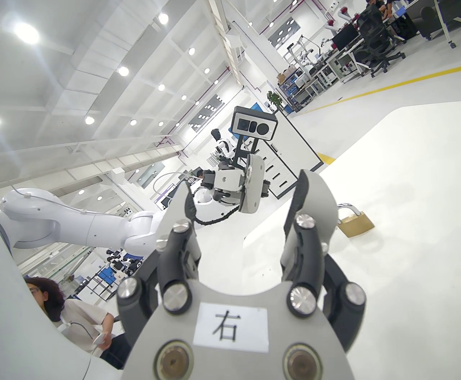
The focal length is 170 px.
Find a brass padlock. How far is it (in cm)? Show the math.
Location: (357, 223)
Opposite edges: (340, 229), (360, 211)
Size in pixels = sqrt((360 - 340)^2 + (229 - 211)^2) = 27 px
Physical size: about 4.1 cm
Depth = focal length * physical size / size in pixels = 170 * 4.1 / 27 = 25.8 cm
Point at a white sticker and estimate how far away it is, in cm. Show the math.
Location: (223, 326)
Opposite edges: (196, 324), (268, 330)
Size in pixels = sqrt((268 - 196)^2 + (330 - 324)^2) = 72 px
Physical size: about 2.2 cm
Depth = focal length * physical size / size in pixels = 170 * 2.2 / 72 = 5.2 cm
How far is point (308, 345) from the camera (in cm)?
4.4
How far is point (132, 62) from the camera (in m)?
3.278
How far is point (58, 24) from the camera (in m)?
2.027
